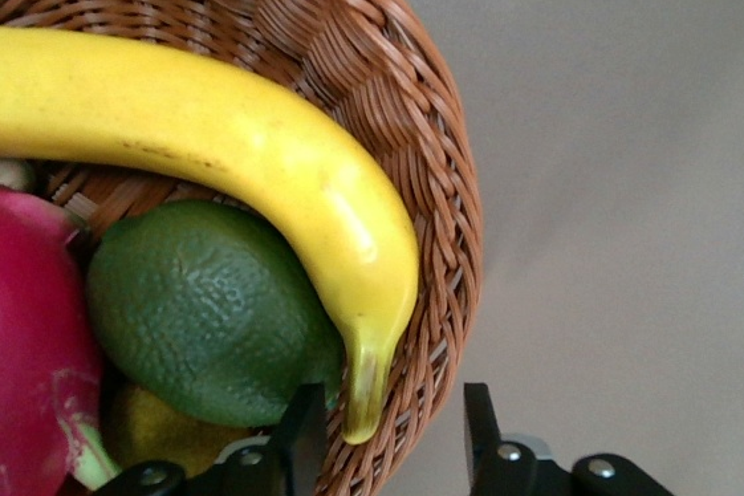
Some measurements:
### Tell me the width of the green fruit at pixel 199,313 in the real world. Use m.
0.055 m

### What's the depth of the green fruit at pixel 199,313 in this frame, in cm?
13.4 cm

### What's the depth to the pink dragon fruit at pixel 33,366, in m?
0.122 m

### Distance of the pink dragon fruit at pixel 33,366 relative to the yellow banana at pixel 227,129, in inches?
2.9 in

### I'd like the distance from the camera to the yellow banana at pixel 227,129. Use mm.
136 mm

